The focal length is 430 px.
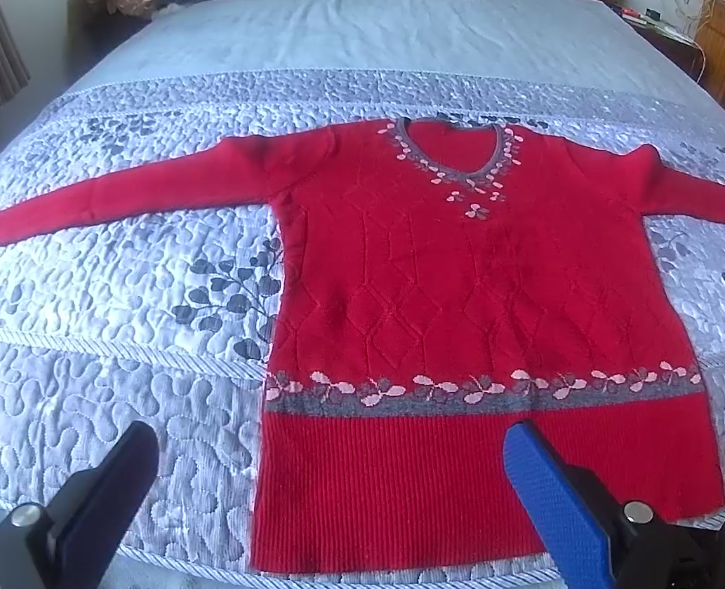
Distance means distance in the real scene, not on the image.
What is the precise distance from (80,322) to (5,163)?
496 mm

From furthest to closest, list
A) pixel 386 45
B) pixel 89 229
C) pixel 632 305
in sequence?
pixel 386 45, pixel 89 229, pixel 632 305

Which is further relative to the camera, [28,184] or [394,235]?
[28,184]

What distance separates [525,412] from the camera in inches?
11.69

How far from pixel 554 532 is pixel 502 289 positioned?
31.3cm

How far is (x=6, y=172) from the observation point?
49.9 centimetres

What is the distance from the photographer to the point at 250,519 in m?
0.243

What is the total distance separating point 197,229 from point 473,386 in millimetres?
314

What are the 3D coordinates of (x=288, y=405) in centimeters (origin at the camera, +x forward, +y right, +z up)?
(29.3, -5.2, -7.8)

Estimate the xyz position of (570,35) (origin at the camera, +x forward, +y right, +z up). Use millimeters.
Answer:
(955, 604, 728)

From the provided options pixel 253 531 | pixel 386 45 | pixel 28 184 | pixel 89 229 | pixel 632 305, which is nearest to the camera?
pixel 253 531

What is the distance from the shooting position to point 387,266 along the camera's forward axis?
0.397 meters

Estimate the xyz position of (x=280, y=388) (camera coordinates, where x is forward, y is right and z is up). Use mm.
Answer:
(300, -58, -68)

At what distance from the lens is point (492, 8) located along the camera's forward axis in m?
1.052

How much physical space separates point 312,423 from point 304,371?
0.043 meters

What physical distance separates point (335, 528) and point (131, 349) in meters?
0.216

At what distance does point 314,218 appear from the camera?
0.440 meters

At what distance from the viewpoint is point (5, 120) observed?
98.6 centimetres

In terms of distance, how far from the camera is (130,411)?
28.0 cm

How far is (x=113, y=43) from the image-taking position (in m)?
1.359

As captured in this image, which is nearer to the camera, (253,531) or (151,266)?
(253,531)

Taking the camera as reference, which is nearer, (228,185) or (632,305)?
(632,305)

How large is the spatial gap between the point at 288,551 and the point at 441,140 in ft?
1.747
